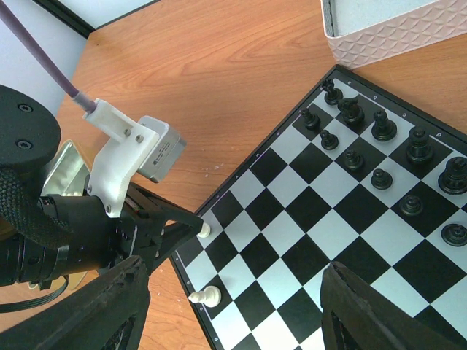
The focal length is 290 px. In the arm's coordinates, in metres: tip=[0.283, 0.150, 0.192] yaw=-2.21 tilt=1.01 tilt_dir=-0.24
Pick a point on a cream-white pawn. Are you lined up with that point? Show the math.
Cream-white pawn: at (209, 297)
Going straight down, the gripper lands at: (348, 285)
Error right in the picture: about -0.126 m
Error up in the picture: about -0.006 m
Picture right, in the arm's axes = (cos(yaw), sin(yaw)) = (cos(-2.21), sin(-2.21)) = (-0.597, -0.803)
Picture up, in the arm's axes = (-sin(yaw), cos(yaw)) = (0.803, -0.597)
Move = error right * picture right + error up * picture up = -0.126 * (-0.597, -0.803) + (-0.006) * (0.803, -0.597) = (0.070, 0.105) m
Target = tip + move = (0.283, 0.150) + (0.070, 0.105) = (0.353, 0.255) m
Distance to move = sqrt(0.070^2 + 0.105^2) = 0.126 m
Lined up (within 0.02 m)? 0.126 >= 0.02, so no
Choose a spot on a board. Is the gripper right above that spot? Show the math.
Board: at (292, 211)
Going straight down, the gripper lands at: (348, 285)
Error right in the picture: about -0.040 m
Error up in the picture: about 0.066 m
Picture right, in the arm's axes = (cos(yaw), sin(yaw)) = (cos(-2.21), sin(-2.21)) = (-0.597, -0.803)
Picture up, in the arm's axes = (-sin(yaw), cos(yaw)) = (0.803, -0.597)
Move = error right * picture right + error up * picture up = -0.040 * (-0.597, -0.803) + 0.066 * (0.803, -0.597) = (0.077, -0.007) m
Target = tip + move = (0.283, 0.150) + (0.077, -0.007) = (0.360, 0.143) m
Distance to move = sqrt(0.077^2 + (-0.007)^2) = 0.077 m
Lined up (within 0.02 m)? 0.077 >= 0.02, so no
